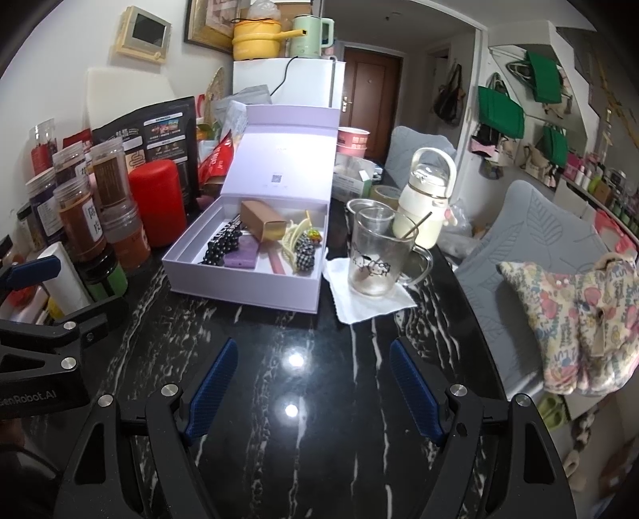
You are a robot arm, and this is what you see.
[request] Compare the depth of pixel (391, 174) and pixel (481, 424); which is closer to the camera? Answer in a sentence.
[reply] Pixel (481, 424) is closest.
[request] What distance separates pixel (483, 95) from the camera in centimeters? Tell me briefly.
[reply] Maybe 109.5 cm.
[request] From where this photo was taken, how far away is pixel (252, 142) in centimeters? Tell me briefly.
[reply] Roughly 48.8 cm from the viewpoint.
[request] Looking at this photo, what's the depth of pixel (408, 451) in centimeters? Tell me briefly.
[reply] Looks like 18.3 cm.
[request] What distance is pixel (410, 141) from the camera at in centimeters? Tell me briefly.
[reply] Somewhere near 78.2 cm.
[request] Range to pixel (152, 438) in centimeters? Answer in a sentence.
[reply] It's roughly 4.8 cm from the lens.
